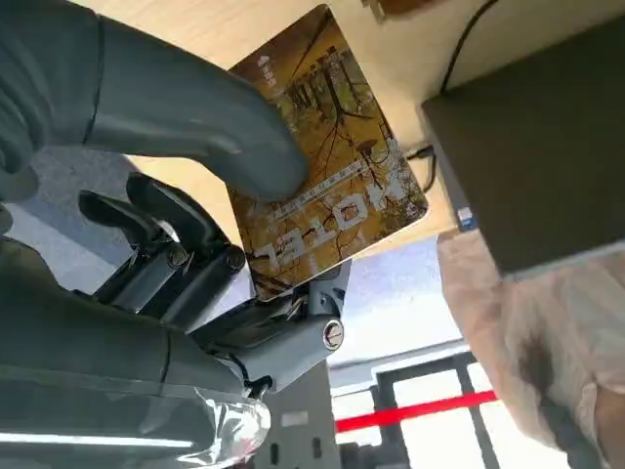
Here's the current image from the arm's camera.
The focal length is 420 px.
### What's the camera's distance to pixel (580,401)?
About 71.6 centimeters

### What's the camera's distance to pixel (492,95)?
About 36.0 centimeters

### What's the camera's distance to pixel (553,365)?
About 75.9 centimeters

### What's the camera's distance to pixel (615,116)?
About 27.0 centimeters

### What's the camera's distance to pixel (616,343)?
About 70.0 centimeters

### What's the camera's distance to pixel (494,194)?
About 26.2 centimeters

